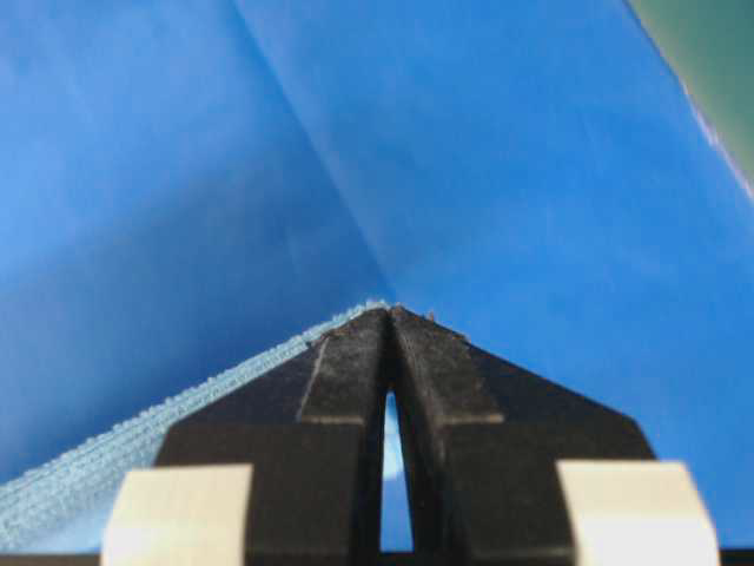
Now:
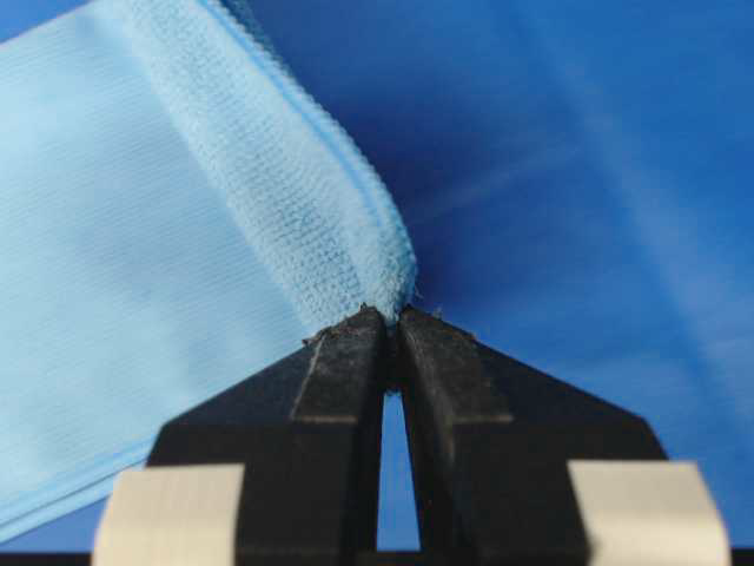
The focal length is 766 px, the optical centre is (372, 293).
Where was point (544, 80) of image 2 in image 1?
hidden
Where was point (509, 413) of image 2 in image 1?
on the gripper
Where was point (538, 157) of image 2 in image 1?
hidden
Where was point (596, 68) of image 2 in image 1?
hidden
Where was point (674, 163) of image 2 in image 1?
hidden
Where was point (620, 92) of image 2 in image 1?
hidden
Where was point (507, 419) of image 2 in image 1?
on the gripper
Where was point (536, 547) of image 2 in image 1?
on the gripper
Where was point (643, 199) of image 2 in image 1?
hidden
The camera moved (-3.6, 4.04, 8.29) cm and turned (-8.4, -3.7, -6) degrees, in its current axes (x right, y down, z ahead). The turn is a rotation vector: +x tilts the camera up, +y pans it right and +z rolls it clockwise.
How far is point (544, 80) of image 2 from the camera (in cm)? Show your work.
Same point in image 1: hidden, so can't triangulate
Depth ~ 24.1 cm
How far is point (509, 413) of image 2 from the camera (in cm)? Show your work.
Same point in image 1: it moves with the camera, so can't triangulate
Depth ~ 8.9 cm
